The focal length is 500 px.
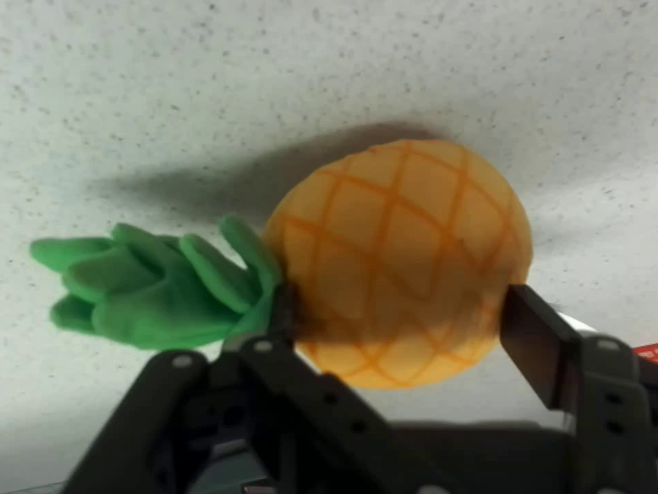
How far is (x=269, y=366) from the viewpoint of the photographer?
0.11m

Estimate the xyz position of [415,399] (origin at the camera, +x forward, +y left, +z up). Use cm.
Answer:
(44.7, -7.5, -13.4)

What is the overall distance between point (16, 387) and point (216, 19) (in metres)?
0.26

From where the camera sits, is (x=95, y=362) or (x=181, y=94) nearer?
(x=181, y=94)

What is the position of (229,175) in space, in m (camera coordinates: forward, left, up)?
(0.191, 0.038, 0.028)

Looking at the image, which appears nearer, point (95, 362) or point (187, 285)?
point (187, 285)

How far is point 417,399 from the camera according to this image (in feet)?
1.47

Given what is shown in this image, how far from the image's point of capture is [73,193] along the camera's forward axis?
0.604ft

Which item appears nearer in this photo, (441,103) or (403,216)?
(403,216)

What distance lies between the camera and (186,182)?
0.19 metres

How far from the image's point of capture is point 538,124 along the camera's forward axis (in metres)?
0.20

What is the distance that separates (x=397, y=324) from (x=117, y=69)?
11.6 centimetres

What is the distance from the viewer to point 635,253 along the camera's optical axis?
0.953ft

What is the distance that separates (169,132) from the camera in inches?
6.74

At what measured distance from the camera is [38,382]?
0.29 m

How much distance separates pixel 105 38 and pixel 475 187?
120 millimetres

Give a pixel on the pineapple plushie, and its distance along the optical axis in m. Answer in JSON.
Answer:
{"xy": [402, 253], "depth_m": 0.153}

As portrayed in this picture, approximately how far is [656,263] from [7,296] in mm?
349
